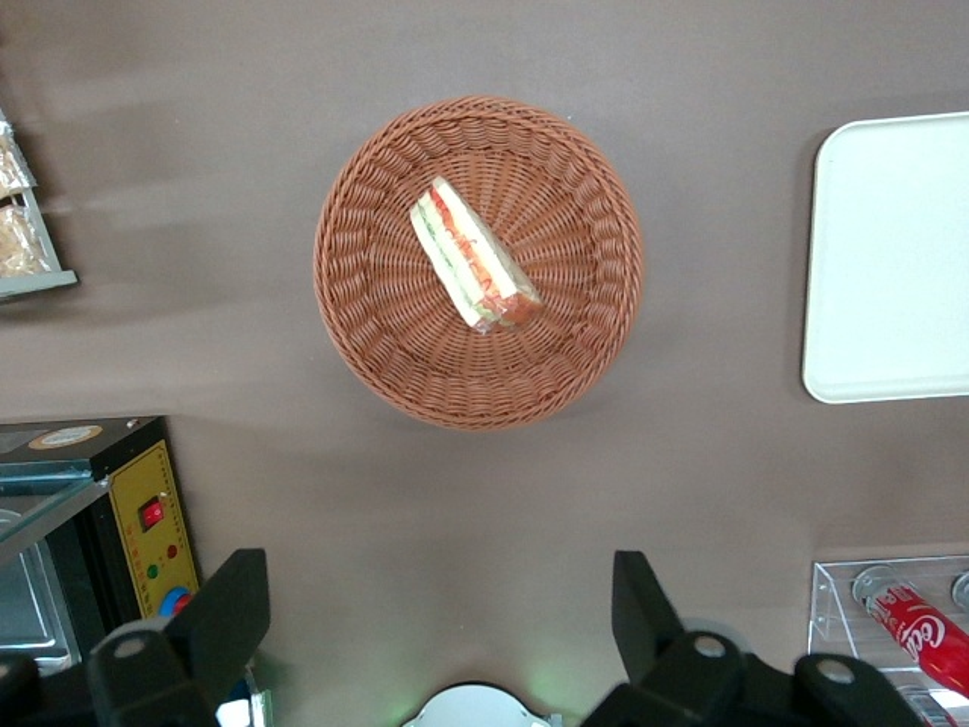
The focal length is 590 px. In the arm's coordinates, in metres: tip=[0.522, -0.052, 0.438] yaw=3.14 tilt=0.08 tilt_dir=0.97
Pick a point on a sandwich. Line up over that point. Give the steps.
Sandwich: pixel (474, 258)
Where the gripper would land: (494, 321)
Offset right in the image ≈ -0.011 m
Offset up in the image ≈ 0.067 m
Image right, in the arm's axes = (cos(yaw), sin(yaw)) = (cos(3.14), sin(3.14)) = (-1.000, 0.002)
Image up, in the arm's axes = (-sin(yaw), cos(yaw)) = (-0.002, -1.000)
Move = offset right × image right + offset up × image up = -0.011 × (-1.000, 0.002) + 0.067 × (-0.002, -1.000) = (0.011, -0.067) m
Target = tip + move = (0.522, -0.052) + (0.011, -0.067) = (0.533, -0.119) m
Length of the move = √(0.011² + (-0.067)²) = 0.068 m
Lined up before moving (within 0.02 m)? 0.068 ≥ 0.02, so no
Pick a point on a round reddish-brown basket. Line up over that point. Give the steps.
Round reddish-brown basket: pixel (365, 303)
Where the gripper would land: (494, 321)
Offset right in the image ≈ -0.124 m
Offset up in the image ≈ 0.021 m
Image right, in the arm's axes = (cos(yaw), sin(yaw)) = (cos(3.14), sin(3.14)) = (-1.000, 0.002)
Image up, in the arm's axes = (-sin(yaw), cos(yaw)) = (-0.002, -1.000)
Move = offset right × image right + offset up × image up = -0.124 × (-1.000, 0.002) + 0.021 × (-0.002, -1.000) = (0.124, -0.021) m
Target = tip + move = (0.522, -0.052) + (0.124, -0.021) = (0.646, -0.073) m
Length of the move = √(0.124² + (-0.021)²) = 0.126 m
Lined up before moving (within 0.02 m)? 0.126 ≥ 0.02, so no
